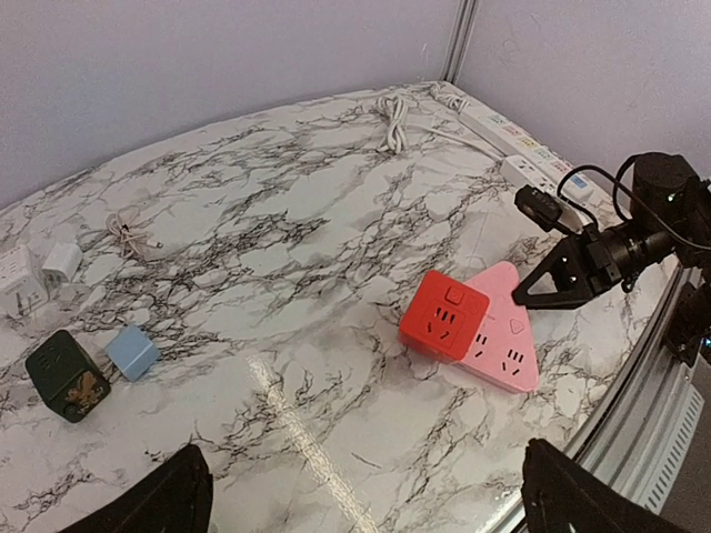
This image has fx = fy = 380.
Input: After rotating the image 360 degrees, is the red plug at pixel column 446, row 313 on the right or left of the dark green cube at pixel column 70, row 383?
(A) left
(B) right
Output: (B)
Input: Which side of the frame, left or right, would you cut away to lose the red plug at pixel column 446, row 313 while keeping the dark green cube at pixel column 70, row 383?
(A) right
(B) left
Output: (A)
